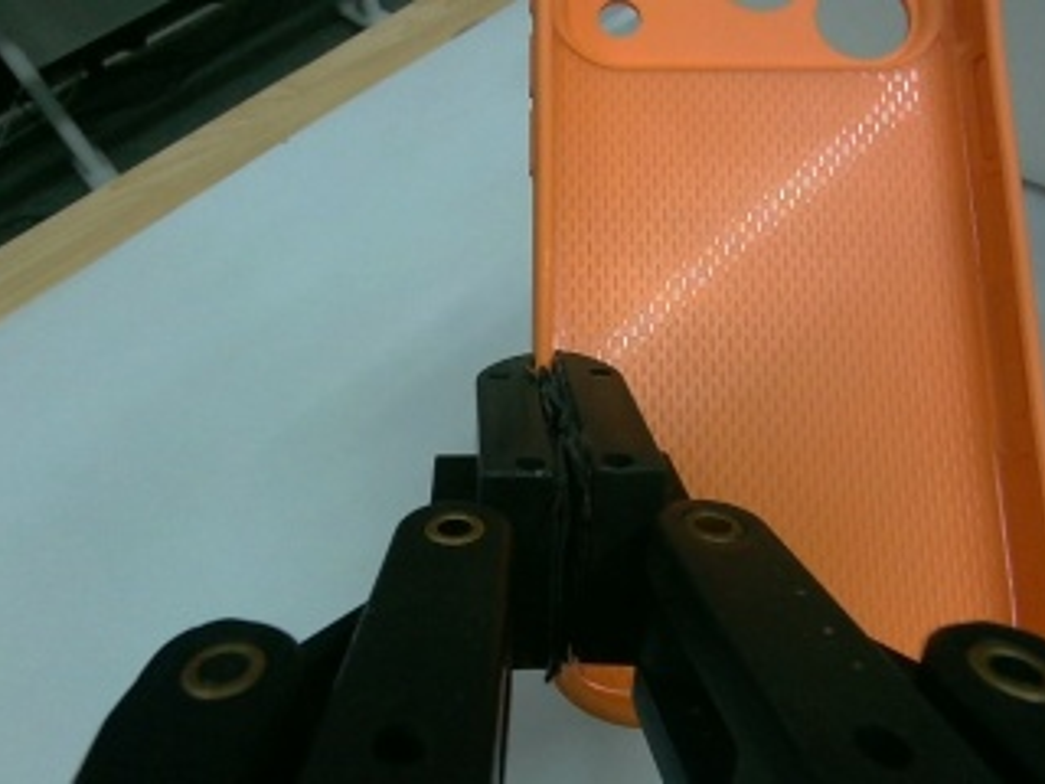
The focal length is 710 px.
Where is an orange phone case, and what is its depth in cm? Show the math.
Location: (782, 253)
Edge pixels: (536, 339), (1035, 309)
Size in pixels = √((1035 − 536)² + (339 − 309)²) = 500 px
Real size ≈ 6.6 cm
Depth = focal length × real size ÷ size in pixels = 710 × 6.6 ÷ 500 = 9.4 cm
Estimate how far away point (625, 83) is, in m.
0.109
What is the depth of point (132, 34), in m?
1.855
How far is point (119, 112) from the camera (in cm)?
172.9
